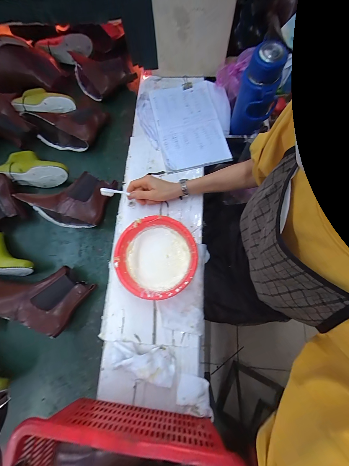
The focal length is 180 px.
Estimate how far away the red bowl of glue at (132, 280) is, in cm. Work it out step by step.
Edge pixels: (113, 258), (198, 258)
True size ≈ 21.4 cm
Size in pixels = 198 − 113 = 85 px
Depth = focal length × true size / size in pixels = 180 × 21.4 / 85 = 45.3 cm
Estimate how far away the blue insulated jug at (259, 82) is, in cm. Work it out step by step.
Edge pixels: (273, 40), (243, 135)
True size ≈ 27.1 cm
Size in pixels = √((273 − 243)² + (135 − 40)²) = 100 px
Depth = focal length × true size / size in pixels = 180 × 27.1 / 100 = 48.8 cm
